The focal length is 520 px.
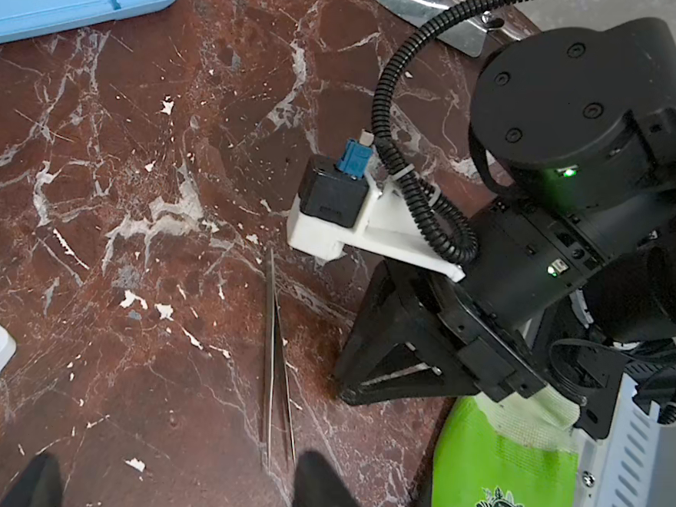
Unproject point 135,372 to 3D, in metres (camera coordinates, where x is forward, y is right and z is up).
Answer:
(0.299, -0.120, -0.068)

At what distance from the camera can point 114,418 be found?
286 mm

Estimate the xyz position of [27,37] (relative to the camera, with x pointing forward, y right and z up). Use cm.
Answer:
(30.1, -20.9, 13.8)

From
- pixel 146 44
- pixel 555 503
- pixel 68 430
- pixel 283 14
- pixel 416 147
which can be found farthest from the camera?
pixel 416 147

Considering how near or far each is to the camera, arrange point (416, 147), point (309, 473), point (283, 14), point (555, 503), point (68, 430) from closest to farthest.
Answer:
point (309, 473), point (68, 430), point (555, 503), point (283, 14), point (416, 147)

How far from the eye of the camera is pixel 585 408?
1.555 feet

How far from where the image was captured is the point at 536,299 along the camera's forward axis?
0.30 m

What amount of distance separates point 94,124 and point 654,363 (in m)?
0.49

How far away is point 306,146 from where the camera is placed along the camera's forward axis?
0.42 metres

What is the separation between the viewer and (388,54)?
1.645ft

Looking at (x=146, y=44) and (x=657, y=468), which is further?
(x=657, y=468)

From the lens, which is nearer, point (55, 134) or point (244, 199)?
point (55, 134)

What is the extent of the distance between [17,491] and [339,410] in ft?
0.99

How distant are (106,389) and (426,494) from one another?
21.2 centimetres

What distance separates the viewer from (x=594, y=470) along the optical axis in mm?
466

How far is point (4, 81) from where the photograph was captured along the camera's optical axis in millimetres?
294

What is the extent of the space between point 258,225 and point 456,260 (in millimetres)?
137

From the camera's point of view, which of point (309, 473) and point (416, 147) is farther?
point (416, 147)

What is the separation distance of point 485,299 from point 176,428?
0.598ft

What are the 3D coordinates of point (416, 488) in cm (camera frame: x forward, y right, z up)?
(38.5, 4.4, -14.0)

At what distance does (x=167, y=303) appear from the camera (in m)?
0.32

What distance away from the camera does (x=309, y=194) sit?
0.922 feet

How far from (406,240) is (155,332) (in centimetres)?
15.6
